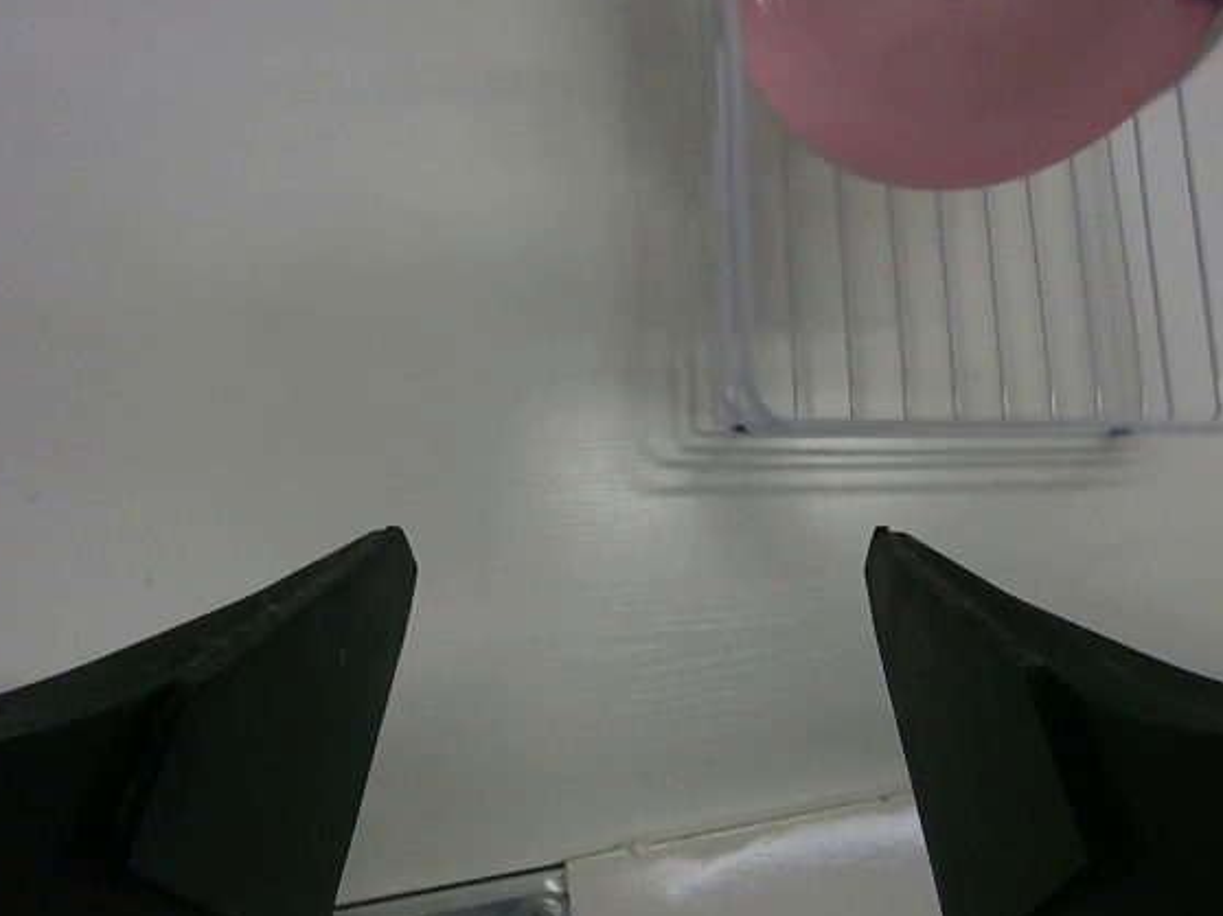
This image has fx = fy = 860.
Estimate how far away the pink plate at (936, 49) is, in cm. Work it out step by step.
True size ≈ 16.0 cm
Edge pixels: (744, 50), (1195, 50)
Apparent size = 1195 - 744 = 451 px
Distance = focal length × true size / apparent size = 860 × 16.0 / 451 = 30.5 cm
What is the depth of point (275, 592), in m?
0.111
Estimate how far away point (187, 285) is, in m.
0.375
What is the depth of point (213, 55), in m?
0.391
